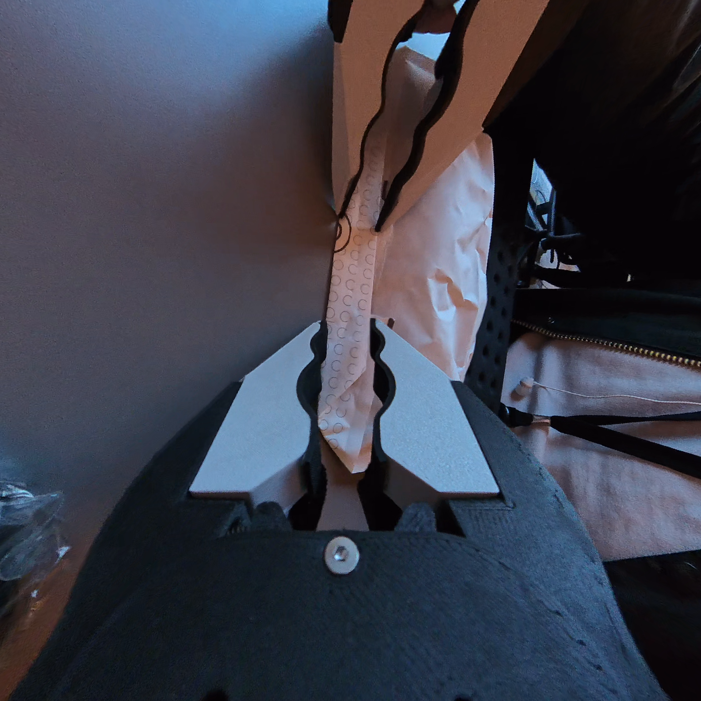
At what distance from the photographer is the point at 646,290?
28.2 cm

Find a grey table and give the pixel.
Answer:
[170,190]

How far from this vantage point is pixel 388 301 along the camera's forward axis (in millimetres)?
166

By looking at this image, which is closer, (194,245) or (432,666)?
(432,666)

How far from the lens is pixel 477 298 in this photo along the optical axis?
0.18 m

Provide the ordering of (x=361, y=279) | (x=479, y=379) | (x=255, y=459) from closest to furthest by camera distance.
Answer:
(x=255, y=459), (x=361, y=279), (x=479, y=379)

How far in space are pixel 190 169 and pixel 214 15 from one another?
2.59 inches

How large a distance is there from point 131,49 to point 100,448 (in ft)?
0.45

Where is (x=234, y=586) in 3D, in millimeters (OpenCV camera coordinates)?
(-18, 37, 47)

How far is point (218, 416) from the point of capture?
0.08 metres

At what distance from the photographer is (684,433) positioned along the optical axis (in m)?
0.23

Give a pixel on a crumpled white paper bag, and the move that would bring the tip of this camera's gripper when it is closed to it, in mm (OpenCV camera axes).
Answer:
(428, 272), offset (44, -28, 9)

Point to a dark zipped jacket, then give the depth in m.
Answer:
(606, 333), 0.281 m

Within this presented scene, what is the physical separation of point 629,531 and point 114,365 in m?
0.34

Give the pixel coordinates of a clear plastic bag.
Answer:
(27, 523)

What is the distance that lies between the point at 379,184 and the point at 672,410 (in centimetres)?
28.7

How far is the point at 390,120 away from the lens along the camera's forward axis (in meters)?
0.17

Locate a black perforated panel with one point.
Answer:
[493, 303]

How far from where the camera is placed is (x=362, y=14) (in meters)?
0.11

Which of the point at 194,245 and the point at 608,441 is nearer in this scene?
the point at 194,245

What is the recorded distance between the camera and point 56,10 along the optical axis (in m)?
0.09

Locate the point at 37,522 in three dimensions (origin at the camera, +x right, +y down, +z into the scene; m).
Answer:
(-0.079, 0.043, 0.074)
